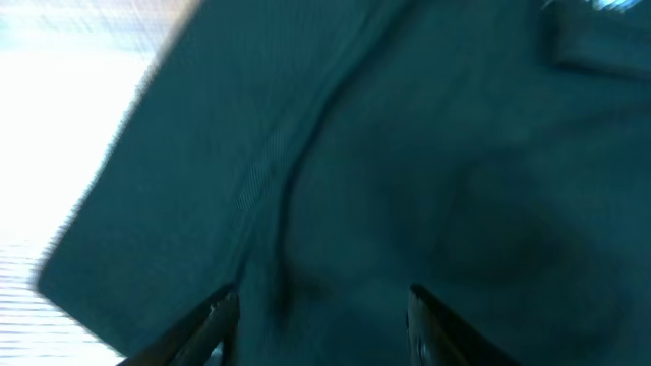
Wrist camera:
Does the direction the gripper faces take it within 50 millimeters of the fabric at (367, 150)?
yes

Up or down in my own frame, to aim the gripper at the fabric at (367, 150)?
up

